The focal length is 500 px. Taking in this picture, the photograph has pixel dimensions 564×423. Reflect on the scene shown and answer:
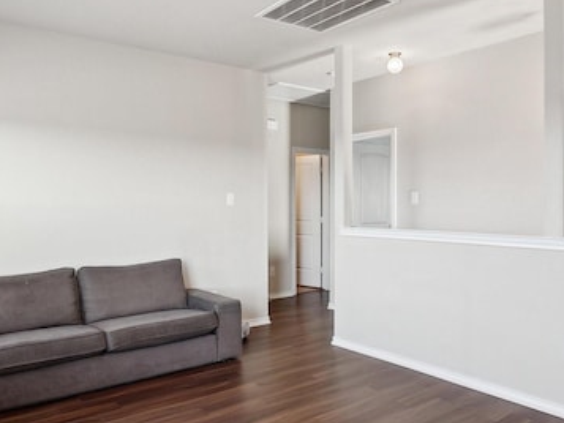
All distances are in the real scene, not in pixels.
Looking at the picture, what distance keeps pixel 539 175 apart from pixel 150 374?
3.51m

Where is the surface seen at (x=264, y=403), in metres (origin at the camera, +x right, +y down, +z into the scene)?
(-0.11, 1.20, 3.11)

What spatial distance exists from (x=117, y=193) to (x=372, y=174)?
10.6 feet

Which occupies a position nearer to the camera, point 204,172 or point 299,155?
point 204,172

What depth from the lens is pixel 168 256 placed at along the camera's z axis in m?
4.49

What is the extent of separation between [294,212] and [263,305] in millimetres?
1844

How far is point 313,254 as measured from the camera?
7.21 metres

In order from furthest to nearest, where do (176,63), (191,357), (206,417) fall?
(176,63) → (191,357) → (206,417)

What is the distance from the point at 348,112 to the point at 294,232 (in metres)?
2.61

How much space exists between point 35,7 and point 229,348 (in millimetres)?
2788

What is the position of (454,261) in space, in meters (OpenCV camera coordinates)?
(1.21, 0.35, 3.50)

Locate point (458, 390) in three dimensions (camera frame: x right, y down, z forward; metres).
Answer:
(1.18, 1.19, 3.31)

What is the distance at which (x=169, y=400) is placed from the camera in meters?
3.20

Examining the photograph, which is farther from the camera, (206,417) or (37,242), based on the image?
(37,242)

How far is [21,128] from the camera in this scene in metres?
3.75

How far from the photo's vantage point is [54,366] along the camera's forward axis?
3156mm

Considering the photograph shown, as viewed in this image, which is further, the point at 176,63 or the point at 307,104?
the point at 307,104

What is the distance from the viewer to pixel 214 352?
383cm

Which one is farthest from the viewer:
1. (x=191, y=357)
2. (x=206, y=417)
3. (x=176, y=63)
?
(x=176, y=63)

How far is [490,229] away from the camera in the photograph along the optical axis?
15.0 feet

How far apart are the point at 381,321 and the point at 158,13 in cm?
286

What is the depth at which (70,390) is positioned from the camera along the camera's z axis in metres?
3.21

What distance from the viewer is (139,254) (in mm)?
4319
